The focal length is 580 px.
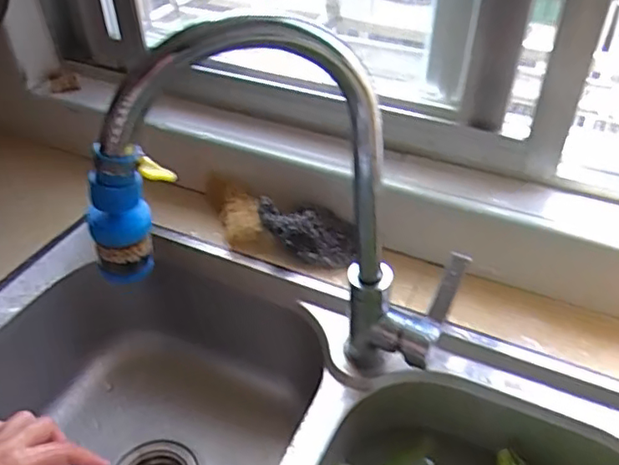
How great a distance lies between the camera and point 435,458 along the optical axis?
2.099ft

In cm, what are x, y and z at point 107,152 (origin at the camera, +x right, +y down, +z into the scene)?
(-13.2, -5.2, 37.6)

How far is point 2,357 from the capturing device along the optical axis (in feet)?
2.133

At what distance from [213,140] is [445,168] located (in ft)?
0.952

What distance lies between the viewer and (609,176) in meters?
0.674

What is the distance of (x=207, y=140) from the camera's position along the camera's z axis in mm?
726

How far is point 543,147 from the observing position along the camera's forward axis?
0.615 meters

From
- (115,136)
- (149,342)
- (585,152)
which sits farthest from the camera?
(149,342)

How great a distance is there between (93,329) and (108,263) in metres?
0.403

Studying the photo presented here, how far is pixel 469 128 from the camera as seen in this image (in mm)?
643

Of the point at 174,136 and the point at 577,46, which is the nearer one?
the point at 577,46

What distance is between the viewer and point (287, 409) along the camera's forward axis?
2.452 feet

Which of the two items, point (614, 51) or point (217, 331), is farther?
point (614, 51)

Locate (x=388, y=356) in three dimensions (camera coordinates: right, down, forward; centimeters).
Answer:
(8.2, 12.9, 59.9)

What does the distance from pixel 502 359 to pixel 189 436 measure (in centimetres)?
40.8

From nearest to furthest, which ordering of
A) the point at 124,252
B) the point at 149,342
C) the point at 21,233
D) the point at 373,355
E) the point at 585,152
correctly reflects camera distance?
the point at 124,252, the point at 373,355, the point at 585,152, the point at 149,342, the point at 21,233

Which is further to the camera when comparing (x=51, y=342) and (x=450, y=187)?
(x=51, y=342)

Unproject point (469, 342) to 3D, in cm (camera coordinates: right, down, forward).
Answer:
(16.1, 11.0, 57.9)

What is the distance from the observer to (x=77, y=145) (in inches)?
34.50

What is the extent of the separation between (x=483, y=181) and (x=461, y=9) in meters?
0.185

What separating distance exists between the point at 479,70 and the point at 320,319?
1.036 feet

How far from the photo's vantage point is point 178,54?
35.9 cm

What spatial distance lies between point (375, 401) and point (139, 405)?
34.9 centimetres
